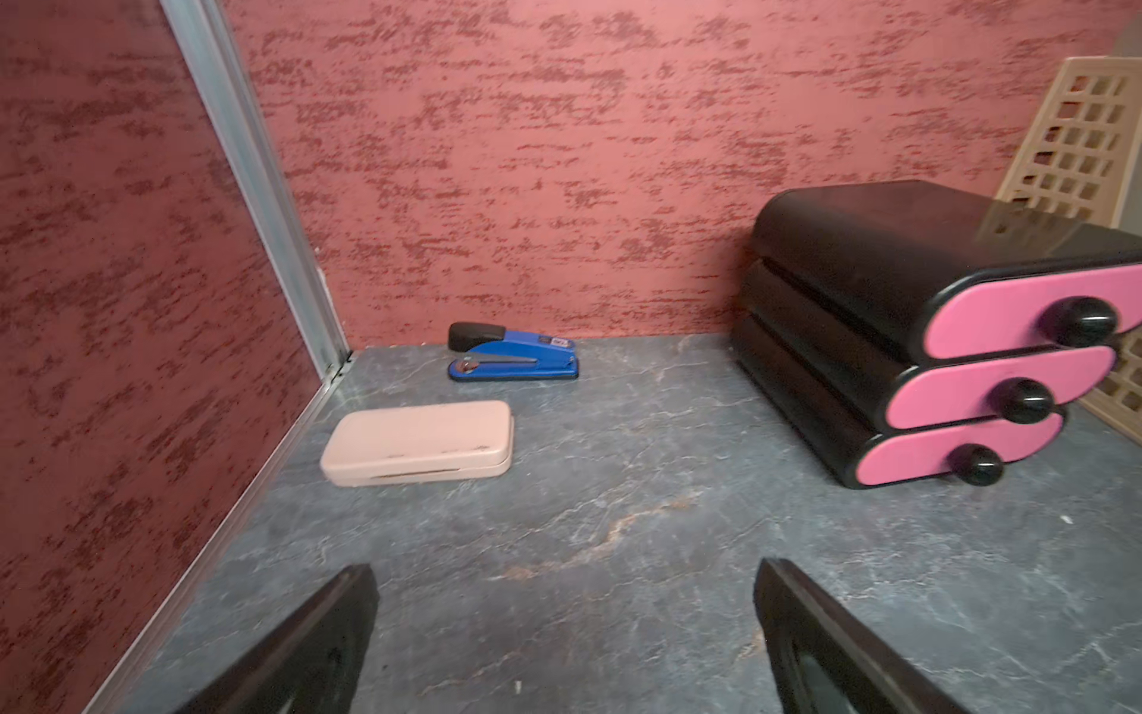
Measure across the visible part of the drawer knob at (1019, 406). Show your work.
True span ≈ 2.9 cm
Opposite edges: (1014, 422), (1028, 379)
Span in pixels = sqrt((1028 - 1014)^2 + (422 - 379)^2) = 45 px
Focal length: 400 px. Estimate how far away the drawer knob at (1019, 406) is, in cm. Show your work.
Distance = focal length * true span / span in pixels = 400 * 2.9 / 45 = 25.8 cm
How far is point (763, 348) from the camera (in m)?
0.417
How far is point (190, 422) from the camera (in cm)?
36.2
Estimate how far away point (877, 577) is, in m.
0.281
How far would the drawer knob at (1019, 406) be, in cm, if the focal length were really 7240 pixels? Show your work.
Distance = focal length * true span / span in pixels = 7240 * 2.9 / 45 = 466.6 cm
